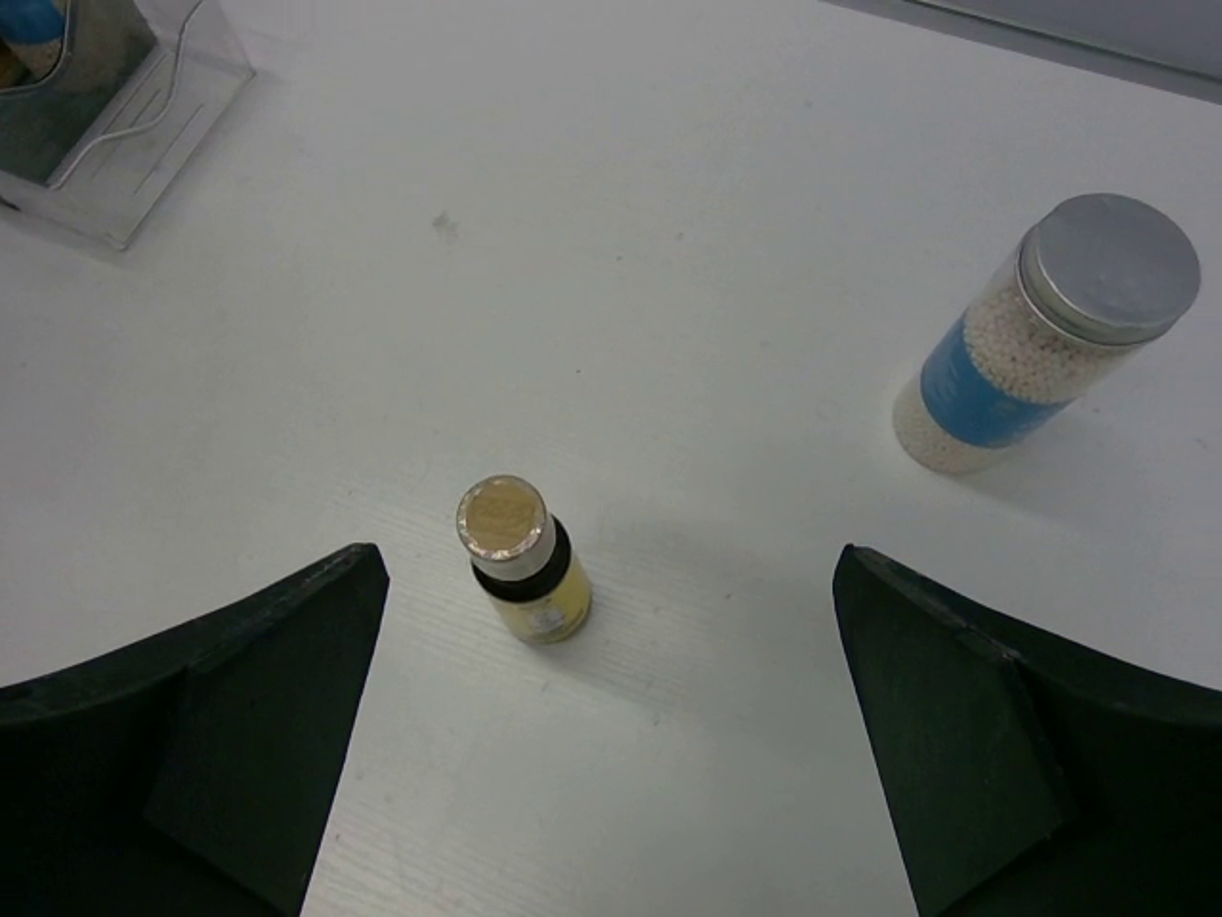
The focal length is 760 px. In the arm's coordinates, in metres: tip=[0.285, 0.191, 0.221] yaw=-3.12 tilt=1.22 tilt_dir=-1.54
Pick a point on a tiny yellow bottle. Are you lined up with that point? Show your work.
Tiny yellow bottle: pixel (520, 558)
Going straight down, the gripper lands at: (620, 667)
Offset right in the picture: about -0.028 m
Offset up in the picture: about 0.020 m
Picture right, in the arm's axes = (cos(yaw), sin(yaw)) = (cos(-3.12), sin(-3.12)) = (-1.000, -0.022)
Picture up, in the arm's axes = (-sin(yaw), cos(yaw)) = (0.022, -1.000)
Move = offset right * picture right + offset up * picture up = -0.028 * (-1.000, -0.022) + 0.020 * (0.022, -1.000) = (0.028, -0.019) m
Goal = tip + move = (0.285, 0.191) + (0.028, -0.019) = (0.313, 0.172) m
Distance to move = sqrt(0.028^2 + (-0.019)^2) = 0.034 m
Lined up (within 0.02 m)? 0.034 >= 0.02, so no
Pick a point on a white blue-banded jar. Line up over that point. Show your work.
White blue-banded jar: pixel (1041, 335)
Going straight down, the gripper lands at: (620, 667)
Offset right in the picture: about 0.156 m
Offset up in the picture: about 0.105 m
Picture right, in the arm's axes = (cos(yaw), sin(yaw)) = (cos(-3.12), sin(-3.12)) = (-1.000, -0.022)
Picture up, in the arm's axes = (-sin(yaw), cos(yaw)) = (0.022, -1.000)
Move = offset right * picture right + offset up * picture up = 0.156 * (-1.000, -0.022) + 0.105 * (0.022, -1.000) = (-0.154, -0.108) m
Goal = tip + move = (0.285, 0.191) + (-0.154, -0.108) = (0.131, 0.083) m
Distance to move = sqrt((-0.154)^2 + (-0.108)^2) = 0.188 m
Lined up before the move (within 0.02 m)? 0.188 >= 0.02, so no
